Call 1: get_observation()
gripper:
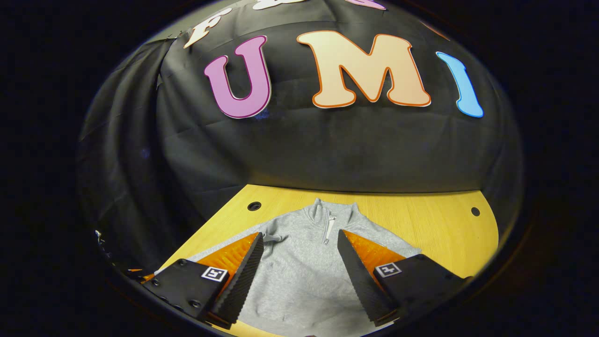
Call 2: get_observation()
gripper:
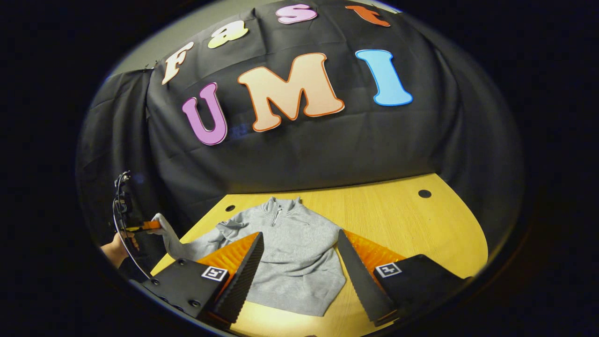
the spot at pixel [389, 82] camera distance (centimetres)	39.3
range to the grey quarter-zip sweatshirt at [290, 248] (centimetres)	34.0
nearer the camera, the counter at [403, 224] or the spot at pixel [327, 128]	counter at [403, 224]
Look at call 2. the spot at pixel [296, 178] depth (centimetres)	64.9
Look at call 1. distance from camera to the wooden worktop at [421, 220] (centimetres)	32.2
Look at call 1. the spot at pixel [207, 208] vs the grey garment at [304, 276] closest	grey garment at [304, 276]
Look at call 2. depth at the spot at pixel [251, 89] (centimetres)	49.7
